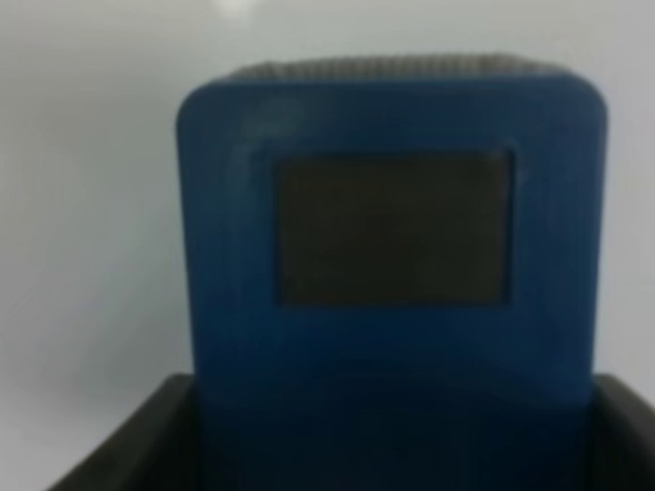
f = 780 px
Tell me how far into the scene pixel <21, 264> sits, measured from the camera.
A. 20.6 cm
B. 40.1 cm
A
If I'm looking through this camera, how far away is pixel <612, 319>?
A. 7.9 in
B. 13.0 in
A
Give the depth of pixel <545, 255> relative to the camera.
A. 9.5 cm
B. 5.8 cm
A
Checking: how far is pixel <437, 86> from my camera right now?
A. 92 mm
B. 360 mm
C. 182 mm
A
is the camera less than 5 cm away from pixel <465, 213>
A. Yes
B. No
B
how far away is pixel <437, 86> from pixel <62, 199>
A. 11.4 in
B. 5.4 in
B
